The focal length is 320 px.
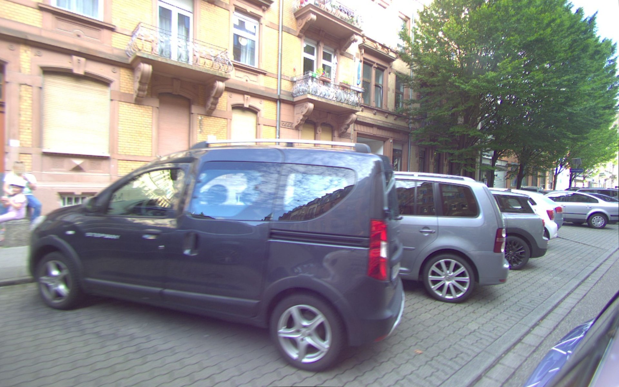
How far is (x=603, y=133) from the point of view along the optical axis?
2670cm

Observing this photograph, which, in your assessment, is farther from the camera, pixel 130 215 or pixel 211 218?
pixel 130 215

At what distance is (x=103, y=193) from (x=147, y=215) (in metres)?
0.65

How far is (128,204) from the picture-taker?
11.2ft

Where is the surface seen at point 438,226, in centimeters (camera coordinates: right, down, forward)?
(176, 46, 422)

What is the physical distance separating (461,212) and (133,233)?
3.84m

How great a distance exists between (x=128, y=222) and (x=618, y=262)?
9062 mm

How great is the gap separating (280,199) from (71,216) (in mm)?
2256

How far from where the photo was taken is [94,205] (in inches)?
121

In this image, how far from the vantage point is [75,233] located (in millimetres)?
3265

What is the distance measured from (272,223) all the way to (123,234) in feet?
5.84

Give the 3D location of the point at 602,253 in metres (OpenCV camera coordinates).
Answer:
(7.07, 1.45, 7.61)

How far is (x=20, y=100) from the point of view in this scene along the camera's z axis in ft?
27.5

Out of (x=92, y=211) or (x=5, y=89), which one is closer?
(x=92, y=211)

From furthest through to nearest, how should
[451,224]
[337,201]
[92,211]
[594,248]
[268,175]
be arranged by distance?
[594,248] → [451,224] → [92,211] → [268,175] → [337,201]

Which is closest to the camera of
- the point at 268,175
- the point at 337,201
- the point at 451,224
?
the point at 337,201

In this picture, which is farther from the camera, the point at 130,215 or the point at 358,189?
the point at 130,215

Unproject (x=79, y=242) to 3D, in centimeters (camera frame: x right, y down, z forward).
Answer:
(-230, 51, 326)

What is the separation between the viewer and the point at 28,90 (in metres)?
8.50

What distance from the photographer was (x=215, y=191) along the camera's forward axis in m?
3.22

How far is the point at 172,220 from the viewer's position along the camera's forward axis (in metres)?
2.91

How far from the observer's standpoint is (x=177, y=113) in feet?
36.7

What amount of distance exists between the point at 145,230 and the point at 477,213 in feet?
12.8
